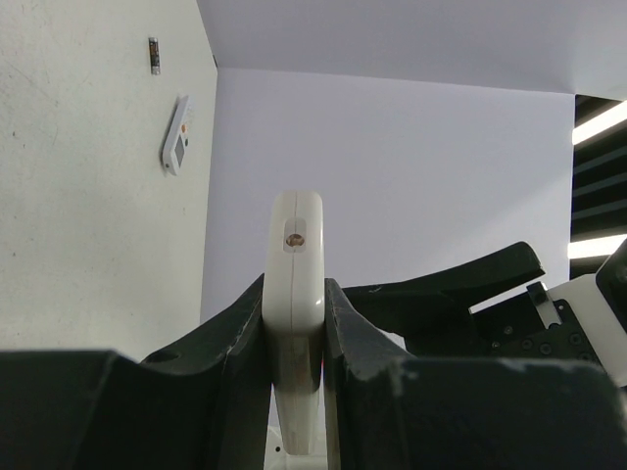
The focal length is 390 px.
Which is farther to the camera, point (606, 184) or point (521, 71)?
point (606, 184)

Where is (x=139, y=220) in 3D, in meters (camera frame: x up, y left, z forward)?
(0.023, 0.212, 0.473)

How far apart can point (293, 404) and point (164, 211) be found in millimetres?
493

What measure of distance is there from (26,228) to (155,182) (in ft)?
0.871

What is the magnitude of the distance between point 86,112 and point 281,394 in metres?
0.330

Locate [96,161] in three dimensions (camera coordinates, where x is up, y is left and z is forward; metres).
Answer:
(0.074, 0.203, 0.360)

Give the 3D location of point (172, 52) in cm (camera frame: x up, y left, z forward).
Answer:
(28.2, 20.9, 57.5)

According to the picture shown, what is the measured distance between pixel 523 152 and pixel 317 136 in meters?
0.527

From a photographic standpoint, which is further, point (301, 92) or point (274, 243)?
point (301, 92)

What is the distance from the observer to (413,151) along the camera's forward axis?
95.1 cm

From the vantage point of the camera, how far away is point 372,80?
3.192 feet

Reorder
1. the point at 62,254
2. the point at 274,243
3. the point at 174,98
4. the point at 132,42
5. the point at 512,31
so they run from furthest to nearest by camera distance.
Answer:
the point at 512,31 > the point at 174,98 > the point at 132,42 > the point at 62,254 > the point at 274,243

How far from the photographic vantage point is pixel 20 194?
259mm

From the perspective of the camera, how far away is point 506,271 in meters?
0.220

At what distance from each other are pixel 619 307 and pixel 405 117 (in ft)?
2.757

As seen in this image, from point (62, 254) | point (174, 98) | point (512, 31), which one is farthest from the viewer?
point (512, 31)

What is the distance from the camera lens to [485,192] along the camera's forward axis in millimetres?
950

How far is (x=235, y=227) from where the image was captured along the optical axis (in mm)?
888

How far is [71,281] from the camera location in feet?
1.067

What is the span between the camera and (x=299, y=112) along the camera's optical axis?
94.7cm

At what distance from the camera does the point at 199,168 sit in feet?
2.538

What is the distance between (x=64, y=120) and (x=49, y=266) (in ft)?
0.384

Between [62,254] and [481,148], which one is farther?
[481,148]
